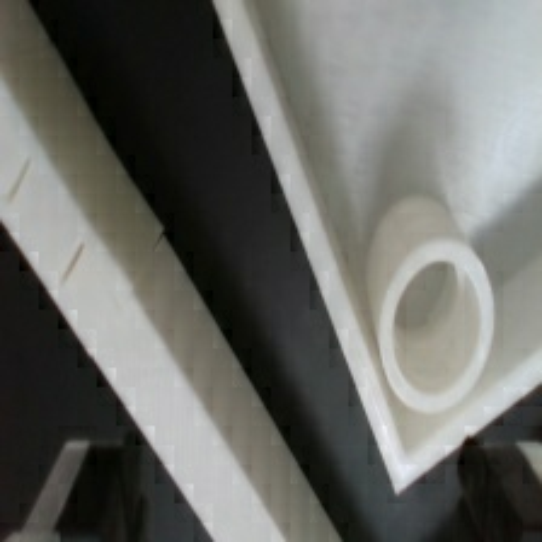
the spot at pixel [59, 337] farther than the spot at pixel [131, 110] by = 2.3 centimeters.
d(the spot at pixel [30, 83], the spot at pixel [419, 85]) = 11.9 centimeters.
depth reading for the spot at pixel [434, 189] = 13.0 centimeters.
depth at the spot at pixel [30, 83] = 11.4 centimeters.
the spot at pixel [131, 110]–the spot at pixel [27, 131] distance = 3.2 centimeters.
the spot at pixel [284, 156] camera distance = 10.3 centimeters.
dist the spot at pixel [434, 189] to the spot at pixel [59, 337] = 14.6 centimeters.
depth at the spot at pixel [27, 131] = 10.8 centimeters.
